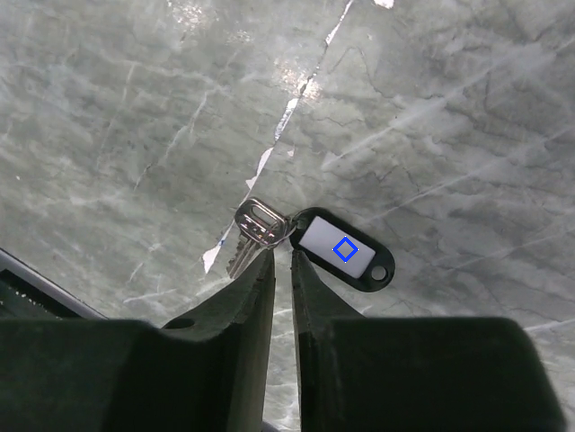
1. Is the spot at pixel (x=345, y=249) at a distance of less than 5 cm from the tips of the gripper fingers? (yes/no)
yes
